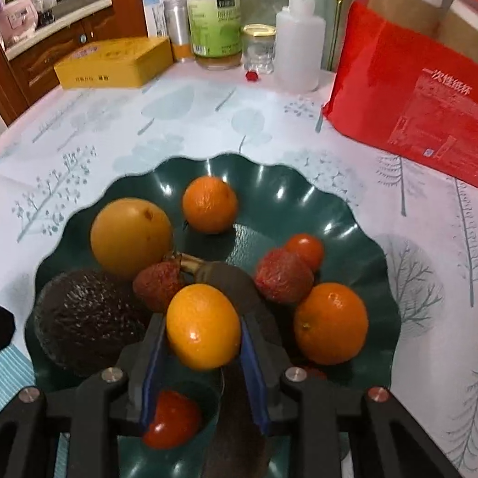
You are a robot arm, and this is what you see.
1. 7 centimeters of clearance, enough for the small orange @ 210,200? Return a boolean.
True
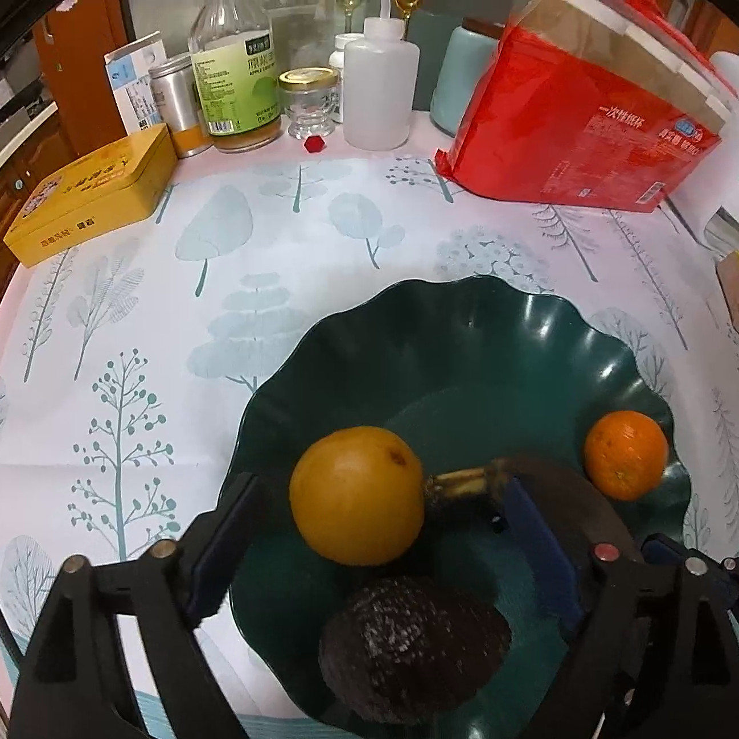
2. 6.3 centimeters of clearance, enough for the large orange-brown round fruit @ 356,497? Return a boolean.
True
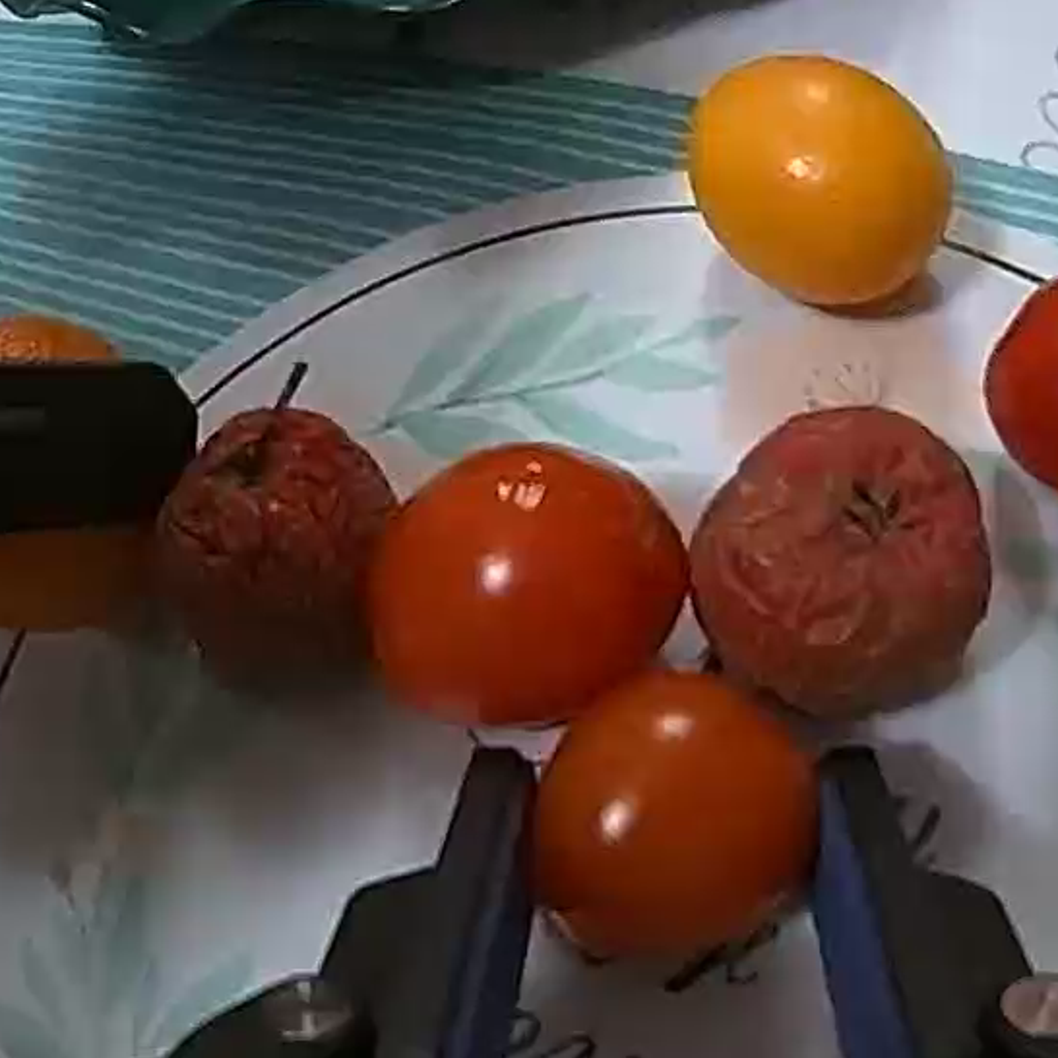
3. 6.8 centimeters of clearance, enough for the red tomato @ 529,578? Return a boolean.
True
